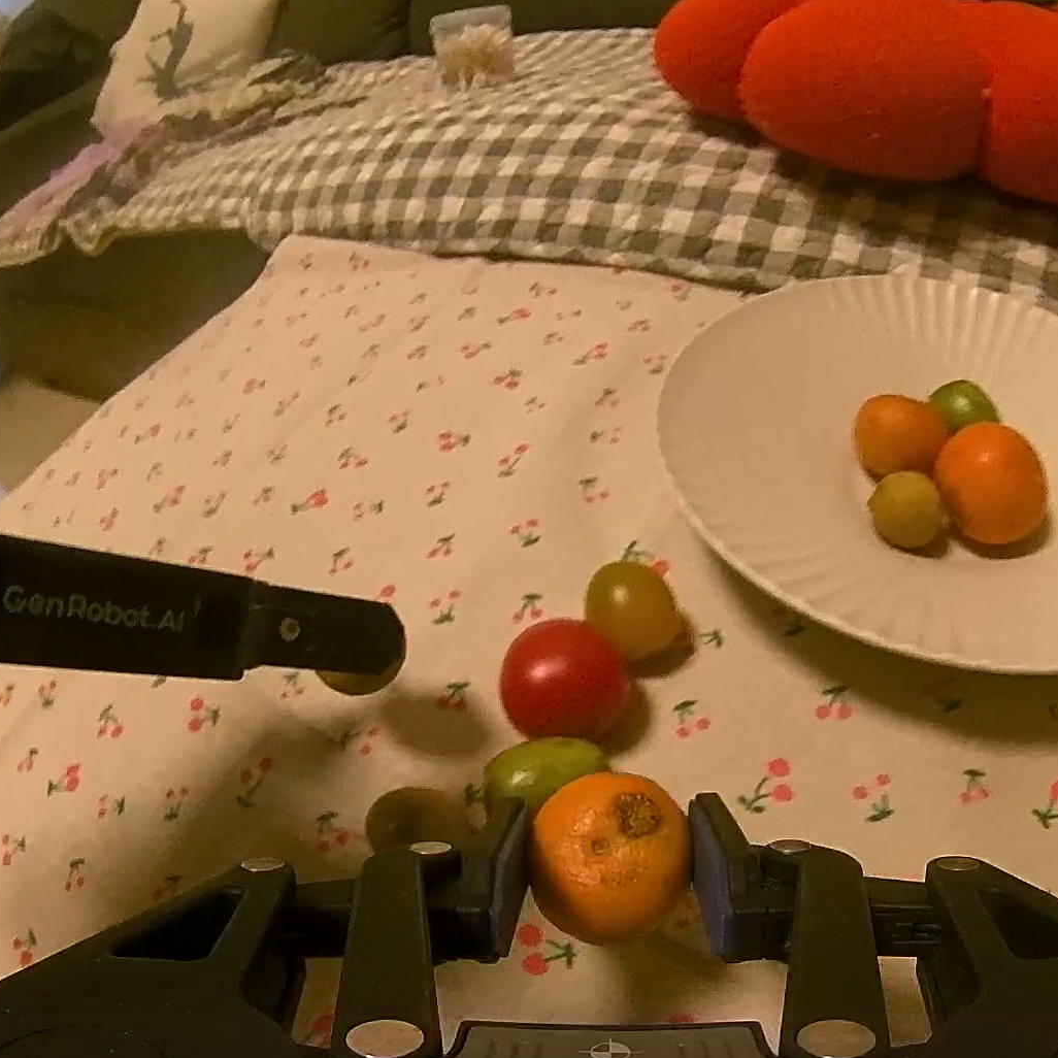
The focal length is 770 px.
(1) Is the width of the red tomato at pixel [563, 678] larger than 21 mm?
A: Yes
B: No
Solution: A
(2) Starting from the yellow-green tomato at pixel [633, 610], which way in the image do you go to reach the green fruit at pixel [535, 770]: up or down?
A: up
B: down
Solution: B
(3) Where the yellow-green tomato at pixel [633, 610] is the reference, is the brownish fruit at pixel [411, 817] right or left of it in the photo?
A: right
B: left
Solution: B
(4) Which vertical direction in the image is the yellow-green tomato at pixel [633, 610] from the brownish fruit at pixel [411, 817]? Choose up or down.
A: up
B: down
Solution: A
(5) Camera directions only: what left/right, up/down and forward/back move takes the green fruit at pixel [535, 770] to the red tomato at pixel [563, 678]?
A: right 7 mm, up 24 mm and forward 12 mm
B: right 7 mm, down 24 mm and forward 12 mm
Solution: A
